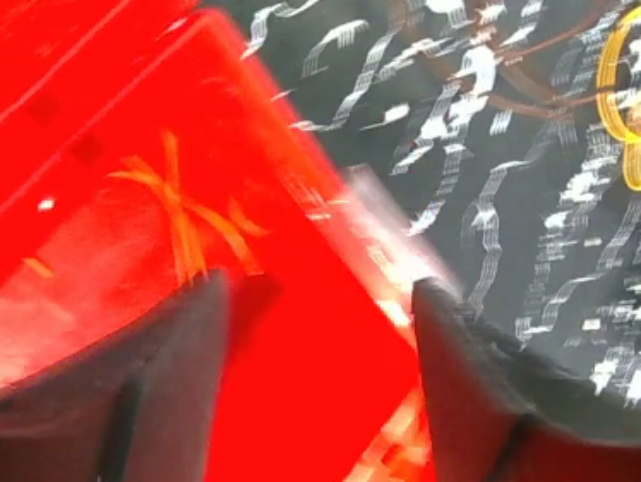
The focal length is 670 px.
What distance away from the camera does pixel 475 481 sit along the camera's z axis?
0.355 feet

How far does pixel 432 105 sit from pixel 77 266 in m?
0.148

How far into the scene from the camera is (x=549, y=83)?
0.986 ft

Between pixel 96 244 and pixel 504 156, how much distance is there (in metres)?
0.181

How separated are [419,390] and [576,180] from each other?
0.192 metres

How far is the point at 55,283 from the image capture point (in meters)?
0.193

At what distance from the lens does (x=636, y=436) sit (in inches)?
2.58

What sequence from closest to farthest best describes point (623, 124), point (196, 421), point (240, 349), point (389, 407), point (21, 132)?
1. point (21, 132)
2. point (196, 421)
3. point (389, 407)
4. point (240, 349)
5. point (623, 124)

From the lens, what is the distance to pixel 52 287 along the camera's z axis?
0.633 feet

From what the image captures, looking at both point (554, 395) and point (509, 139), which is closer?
point (554, 395)

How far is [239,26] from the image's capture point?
21.1cm

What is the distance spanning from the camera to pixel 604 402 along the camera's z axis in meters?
0.083

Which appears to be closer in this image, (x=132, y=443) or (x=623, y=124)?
(x=132, y=443)

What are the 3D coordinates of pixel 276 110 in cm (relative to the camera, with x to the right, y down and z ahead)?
(-0.9, -2.6, 13.4)

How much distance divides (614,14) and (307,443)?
25.5 centimetres

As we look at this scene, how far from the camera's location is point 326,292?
196 mm

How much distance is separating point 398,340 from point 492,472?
0.307 feet

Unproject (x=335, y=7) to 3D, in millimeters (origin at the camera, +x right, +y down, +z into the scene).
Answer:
(5, -81, 228)

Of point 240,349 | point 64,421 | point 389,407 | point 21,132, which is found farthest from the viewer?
point 240,349

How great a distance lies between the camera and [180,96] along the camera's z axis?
124 millimetres

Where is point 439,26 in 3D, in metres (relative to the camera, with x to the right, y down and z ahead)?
(0.047, -0.084, 0.257)

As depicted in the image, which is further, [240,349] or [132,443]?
[240,349]

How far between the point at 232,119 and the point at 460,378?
6.6 centimetres
